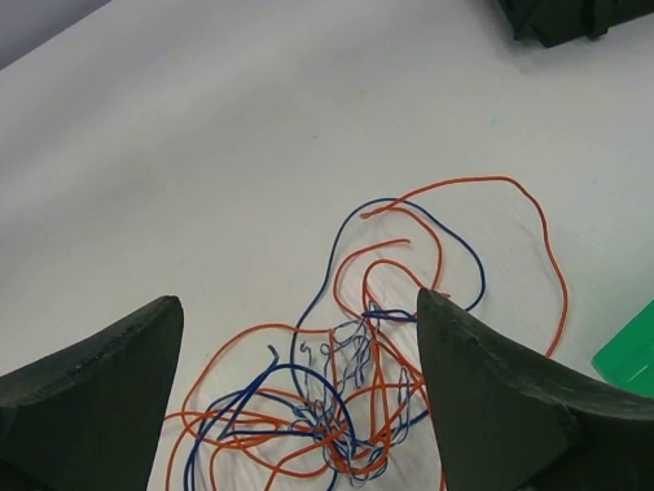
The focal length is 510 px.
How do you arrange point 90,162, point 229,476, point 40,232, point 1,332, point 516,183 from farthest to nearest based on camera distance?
point 90,162 → point 40,232 → point 1,332 → point 516,183 → point 229,476

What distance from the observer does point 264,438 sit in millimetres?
266

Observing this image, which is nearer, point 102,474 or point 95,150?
point 102,474

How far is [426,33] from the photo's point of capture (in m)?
0.402

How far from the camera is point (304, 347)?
11.36 inches

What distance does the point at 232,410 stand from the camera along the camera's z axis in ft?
0.913

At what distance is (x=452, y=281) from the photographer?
0.933ft

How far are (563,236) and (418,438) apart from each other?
13.3 centimetres

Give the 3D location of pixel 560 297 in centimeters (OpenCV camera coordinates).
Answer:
(11.9, 2.6, 26.3)

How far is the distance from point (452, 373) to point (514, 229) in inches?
7.77

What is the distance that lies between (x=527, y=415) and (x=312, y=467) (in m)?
0.202

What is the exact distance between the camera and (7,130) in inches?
20.30

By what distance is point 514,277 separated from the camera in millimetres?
275

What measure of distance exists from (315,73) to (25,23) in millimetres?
424

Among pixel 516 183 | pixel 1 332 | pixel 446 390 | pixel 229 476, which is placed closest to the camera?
pixel 446 390

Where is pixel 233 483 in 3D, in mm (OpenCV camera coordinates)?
(-48, 121, 260)

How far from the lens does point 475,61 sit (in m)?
0.369

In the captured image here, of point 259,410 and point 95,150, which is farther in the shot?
point 95,150

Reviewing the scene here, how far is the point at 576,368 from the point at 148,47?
0.485m

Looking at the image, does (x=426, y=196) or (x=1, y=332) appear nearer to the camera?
(x=426, y=196)

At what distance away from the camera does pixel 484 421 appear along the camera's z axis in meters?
0.092

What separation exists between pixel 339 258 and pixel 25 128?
389mm

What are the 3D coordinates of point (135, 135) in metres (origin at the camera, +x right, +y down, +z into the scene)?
(-0.168, -0.097, 0.443)
